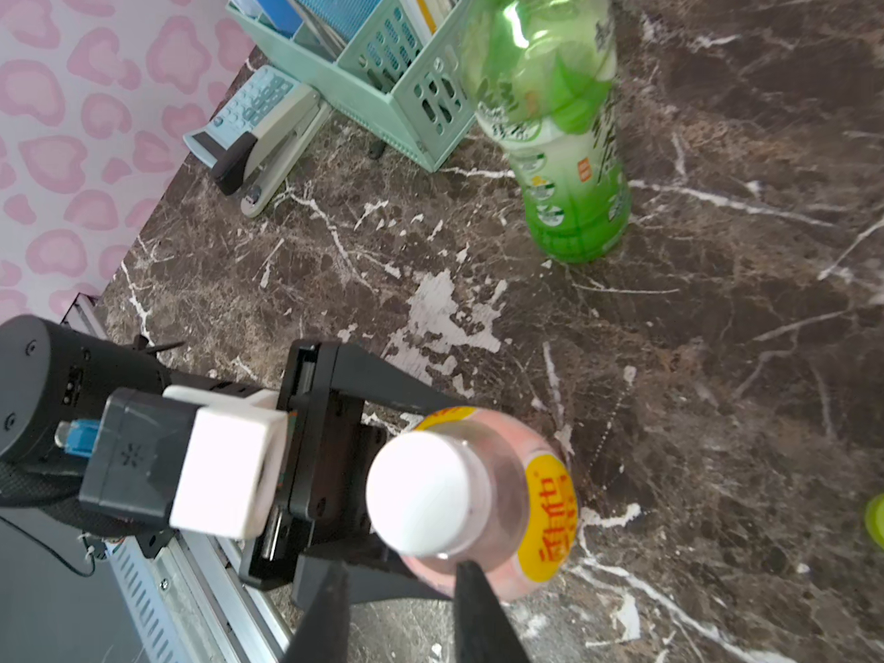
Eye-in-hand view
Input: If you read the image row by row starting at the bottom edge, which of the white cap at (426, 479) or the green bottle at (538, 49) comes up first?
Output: the white cap
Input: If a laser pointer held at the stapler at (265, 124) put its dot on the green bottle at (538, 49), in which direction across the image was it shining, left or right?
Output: right
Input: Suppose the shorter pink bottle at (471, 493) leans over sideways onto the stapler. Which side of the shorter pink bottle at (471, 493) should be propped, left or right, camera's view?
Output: left
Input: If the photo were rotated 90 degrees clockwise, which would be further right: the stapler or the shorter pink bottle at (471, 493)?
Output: the stapler
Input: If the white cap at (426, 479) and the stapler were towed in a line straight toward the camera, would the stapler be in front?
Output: no
